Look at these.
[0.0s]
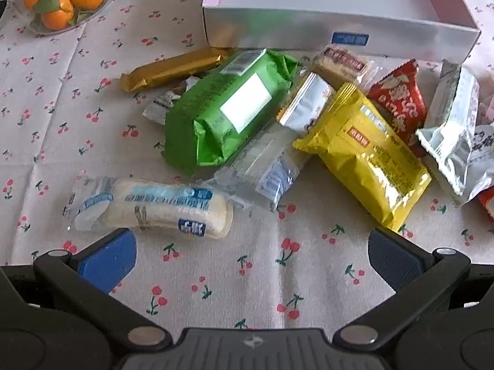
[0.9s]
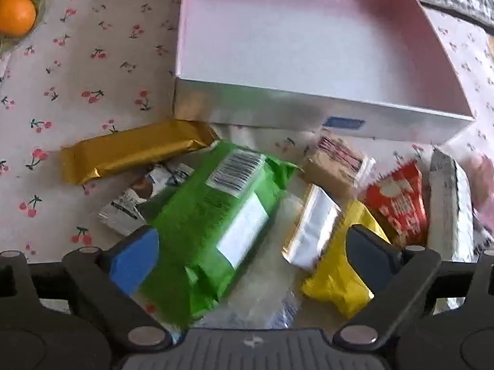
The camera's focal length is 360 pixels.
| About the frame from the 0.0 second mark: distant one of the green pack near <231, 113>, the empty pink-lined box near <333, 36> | the empty pink-lined box |
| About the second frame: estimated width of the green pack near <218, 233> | 2 inches |
